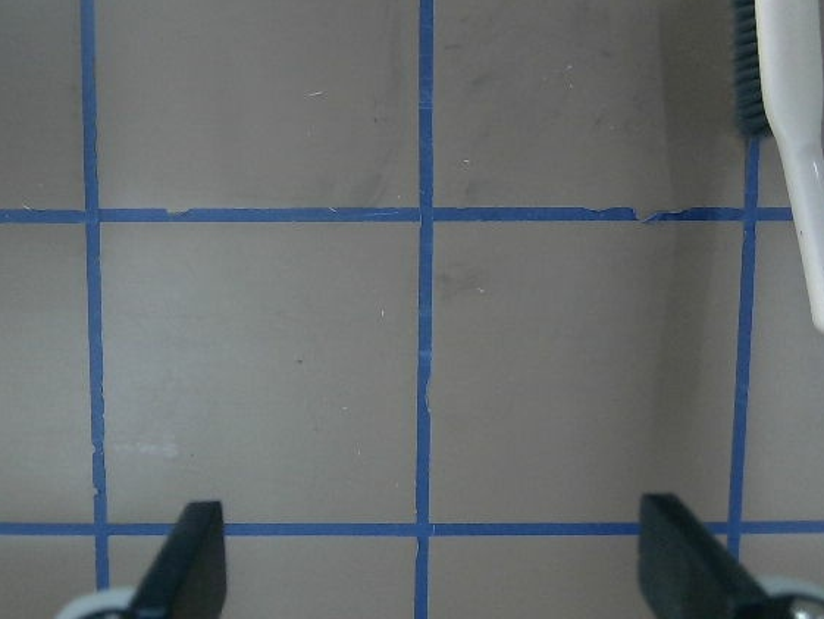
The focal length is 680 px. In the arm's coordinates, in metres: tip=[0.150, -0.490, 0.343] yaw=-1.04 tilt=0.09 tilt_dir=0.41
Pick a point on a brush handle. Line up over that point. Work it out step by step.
Brush handle: at (804, 163)
Spot straight below the gripper: (394, 338)
Offset right in the image ~ 0.264 m
Offset up in the image ~ 0.113 m
Image right, in the arm's axes = (cos(yaw), sin(yaw)) = (cos(-1.04), sin(-1.04)) = (0.506, -0.862)
Image up, in the arm's axes = (-sin(yaw), cos(yaw)) = (0.862, 0.506)
Move = offset right * image right + offset up * image up = 0.264 * (0.506, -0.862) + 0.113 * (0.862, 0.506) = (0.231, -0.170) m
Goal = tip + move = (0.150, -0.490) + (0.231, -0.170) = (0.381, -0.660) m
Distance to move = sqrt(0.231**2 + (-0.170)**2) = 0.287 m
Lined up already (within 0.02 m)? 0.287 >= 0.02, so no
